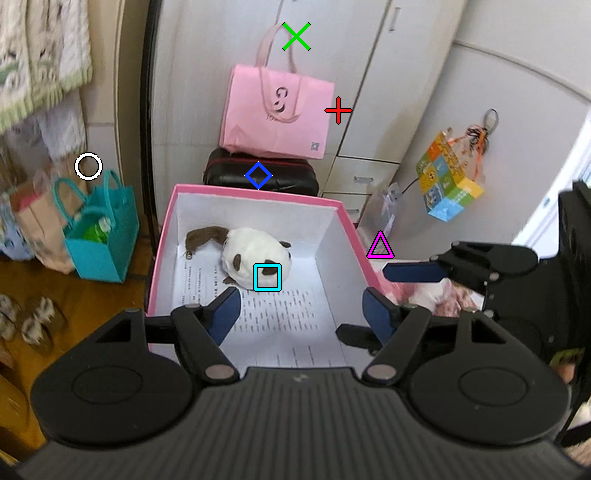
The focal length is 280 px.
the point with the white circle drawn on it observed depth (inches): 26
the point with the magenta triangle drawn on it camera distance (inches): 41
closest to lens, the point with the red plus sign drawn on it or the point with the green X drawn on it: point with the green X drawn on it
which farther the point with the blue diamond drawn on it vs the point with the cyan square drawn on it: point with the blue diamond drawn on it
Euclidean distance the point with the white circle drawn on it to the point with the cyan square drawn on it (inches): 31
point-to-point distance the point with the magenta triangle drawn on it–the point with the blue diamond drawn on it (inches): 23
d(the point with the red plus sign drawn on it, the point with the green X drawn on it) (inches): 10
